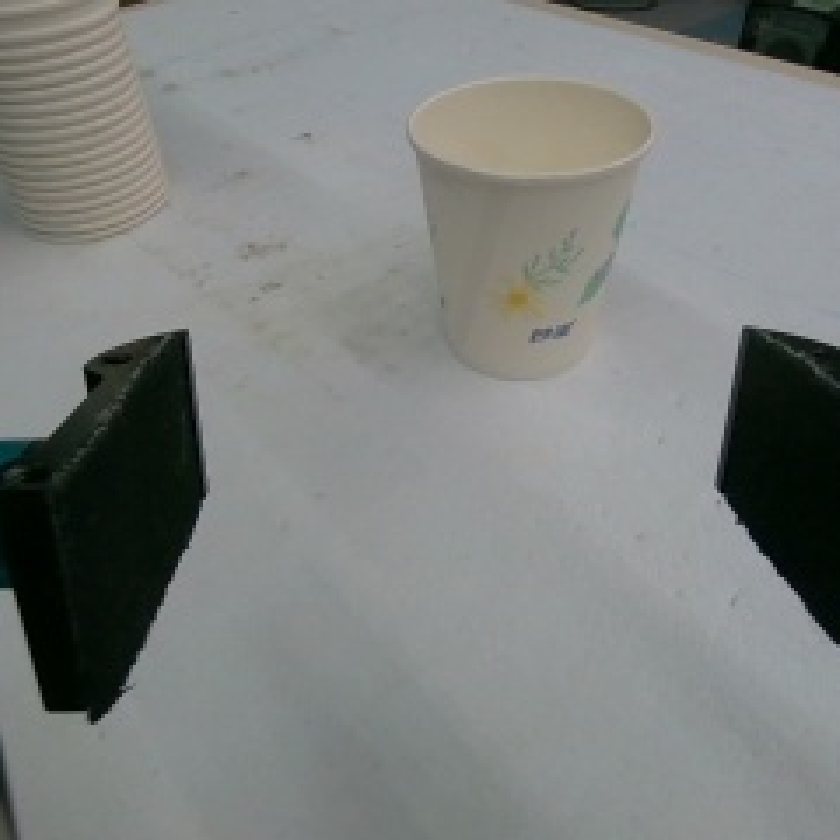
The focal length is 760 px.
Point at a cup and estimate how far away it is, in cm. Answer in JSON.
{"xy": [530, 141], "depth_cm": 25.6}
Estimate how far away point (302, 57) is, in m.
0.51
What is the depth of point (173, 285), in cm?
31.9
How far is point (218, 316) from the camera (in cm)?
30.0
